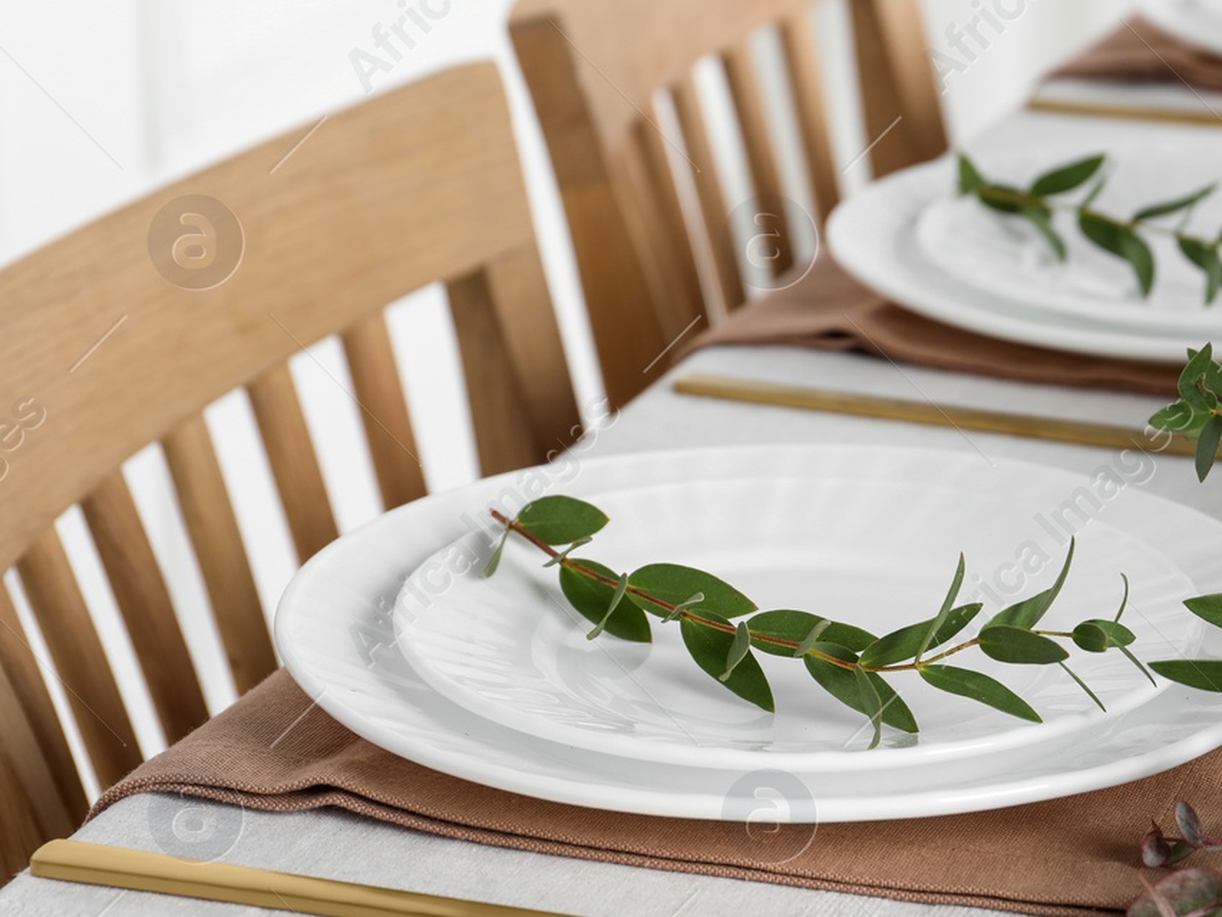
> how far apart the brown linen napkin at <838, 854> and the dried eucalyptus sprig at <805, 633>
approx. 5.0 centimetres
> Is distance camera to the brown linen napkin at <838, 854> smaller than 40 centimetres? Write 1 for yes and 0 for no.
0
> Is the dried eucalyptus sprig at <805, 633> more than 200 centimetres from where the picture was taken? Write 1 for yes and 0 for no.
0
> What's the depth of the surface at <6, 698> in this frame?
approx. 82.2 centimetres
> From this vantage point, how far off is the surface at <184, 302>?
approx. 95.0 centimetres
